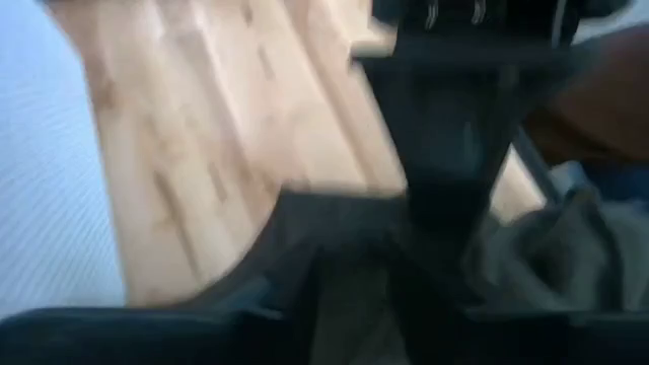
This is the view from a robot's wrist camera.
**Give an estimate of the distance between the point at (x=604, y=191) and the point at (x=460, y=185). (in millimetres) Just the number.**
647

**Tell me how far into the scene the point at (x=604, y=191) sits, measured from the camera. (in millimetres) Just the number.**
580

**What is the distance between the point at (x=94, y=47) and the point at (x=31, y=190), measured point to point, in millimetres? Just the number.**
204

